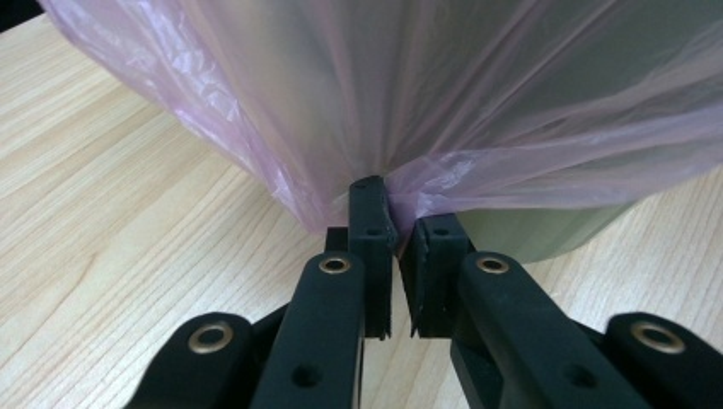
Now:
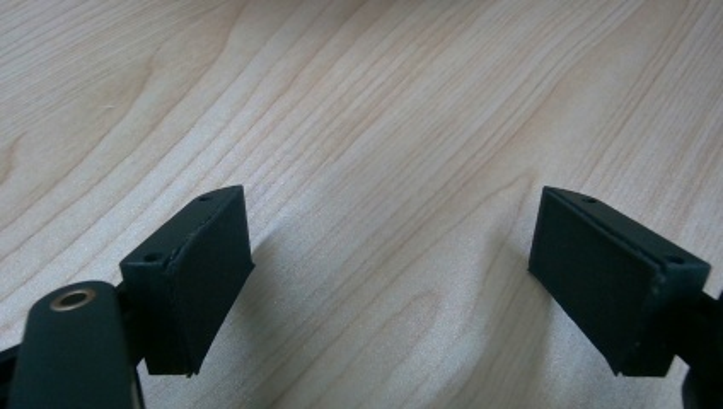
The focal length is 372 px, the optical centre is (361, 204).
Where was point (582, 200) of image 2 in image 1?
on the gripper
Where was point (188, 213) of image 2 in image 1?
on the gripper
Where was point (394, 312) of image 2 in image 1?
out of view
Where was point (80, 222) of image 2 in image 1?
out of view
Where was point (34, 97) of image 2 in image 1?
out of view
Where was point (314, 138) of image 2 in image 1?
out of view
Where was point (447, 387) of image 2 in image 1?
out of view
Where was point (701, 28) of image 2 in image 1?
out of view
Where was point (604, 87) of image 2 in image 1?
out of view
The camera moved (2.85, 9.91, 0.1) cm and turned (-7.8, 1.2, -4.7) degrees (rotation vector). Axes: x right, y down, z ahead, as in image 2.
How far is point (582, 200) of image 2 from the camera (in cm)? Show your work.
Match in image 1: it moves with the camera, so can't triangulate
Depth ≈ 7.9 cm
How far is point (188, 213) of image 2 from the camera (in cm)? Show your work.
Match in image 1: it moves with the camera, so can't triangulate
Depth ≈ 7.7 cm
